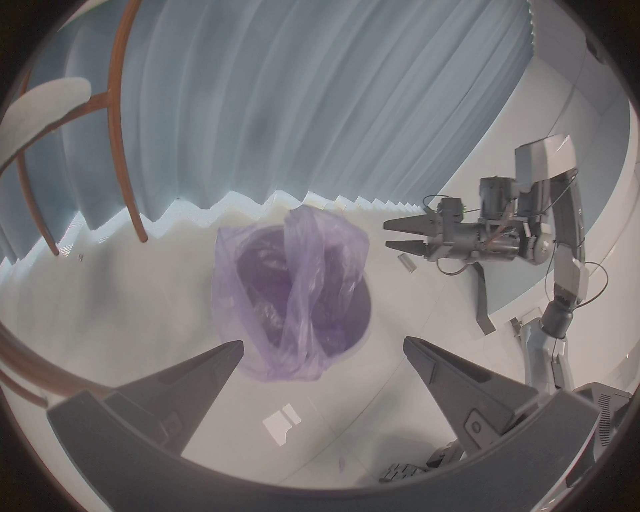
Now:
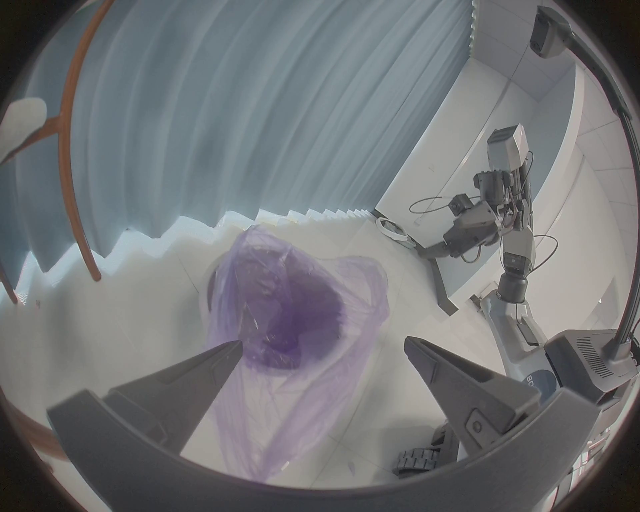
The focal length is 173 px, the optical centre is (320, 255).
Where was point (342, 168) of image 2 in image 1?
[397, 158]
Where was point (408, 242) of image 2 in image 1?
hidden
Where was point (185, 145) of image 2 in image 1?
[238, 123]
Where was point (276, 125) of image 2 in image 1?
[331, 107]
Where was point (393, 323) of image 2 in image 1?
[425, 329]
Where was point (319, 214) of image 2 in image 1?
[368, 203]
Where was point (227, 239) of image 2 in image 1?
[273, 217]
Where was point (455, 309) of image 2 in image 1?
[492, 329]
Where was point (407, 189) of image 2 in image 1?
[464, 189]
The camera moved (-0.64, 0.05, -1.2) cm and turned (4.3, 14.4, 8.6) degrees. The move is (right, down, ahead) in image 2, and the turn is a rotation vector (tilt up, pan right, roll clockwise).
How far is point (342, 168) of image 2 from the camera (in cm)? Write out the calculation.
In image 1: (397, 158)
Lens distortion: too large to triangulate
Depth by eye ≈ 102.7 cm
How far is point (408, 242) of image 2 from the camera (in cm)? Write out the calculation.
In image 1: hidden, so can't triangulate
Depth by eye ≈ 181.7 cm
